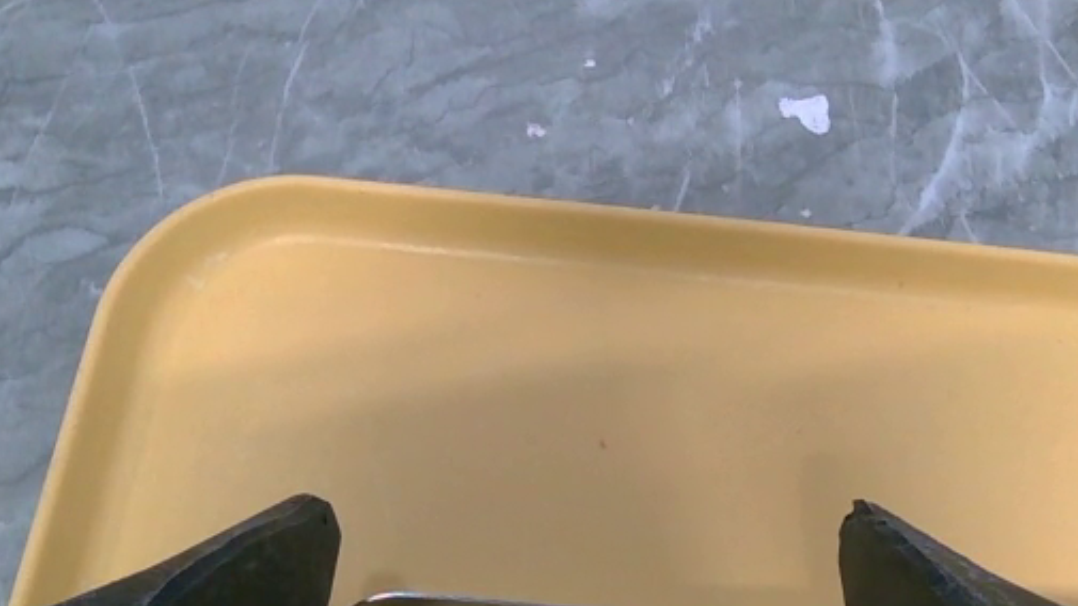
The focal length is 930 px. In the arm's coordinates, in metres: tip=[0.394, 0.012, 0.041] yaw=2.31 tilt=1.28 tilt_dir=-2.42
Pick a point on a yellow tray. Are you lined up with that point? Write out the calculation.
Yellow tray: at (588, 397)
Where the gripper would land if it went straight down: (580, 551)
Offset right in the image: about 0.001 m
Offset up in the image: about 0.030 m
Image right, in the arm's axes = (cos(yaw), sin(yaw)) = (cos(2.31), sin(2.31)) = (-0.674, 0.739)
Image up, in the arm's axes = (-sin(yaw), cos(yaw)) = (-0.739, -0.674)
Move = offset right * image right + offset up * image up = 0.001 * (-0.674, 0.739) + 0.030 * (-0.739, -0.674) = (-0.023, -0.019) m
Goal = tip + move = (0.394, 0.012) + (-0.023, -0.019) = (0.371, -0.007) m
Length of the move = sqrt((-0.023)^2 + (-0.019)^2) = 0.030 m
Lined up (within 0.02 m)? 0.030 >= 0.02, so no
